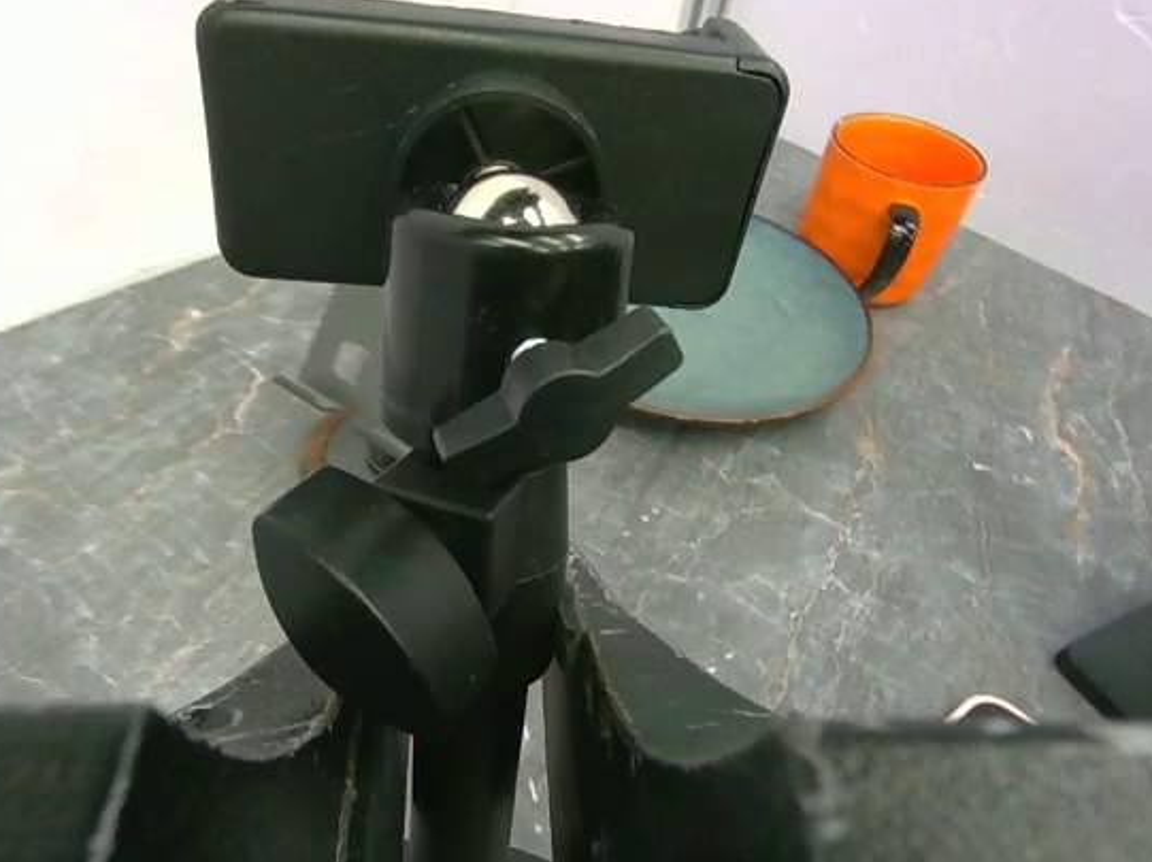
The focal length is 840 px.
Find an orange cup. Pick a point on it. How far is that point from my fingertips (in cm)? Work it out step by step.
Where the fingertips would meet: at (484, 560), depth ≈ 14.9 cm
Orange cup: at (895, 186), depth ≈ 44.7 cm
Ahead = object depth - fingertip depth = 44.7 - 14.9 = 29.8 cm
Right of the fingertips ≈ 21.8 cm
Down from the fingertips ≈ -16.4 cm
Straight-line distance = √(ahead² + right² + down²) = √(29.8² + 21.8² + (-16.4)²) = 40.4 cm
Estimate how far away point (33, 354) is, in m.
0.415
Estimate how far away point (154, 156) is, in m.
0.463
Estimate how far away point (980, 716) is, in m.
0.321
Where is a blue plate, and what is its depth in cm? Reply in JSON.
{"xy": [786, 341], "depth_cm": 45.8}
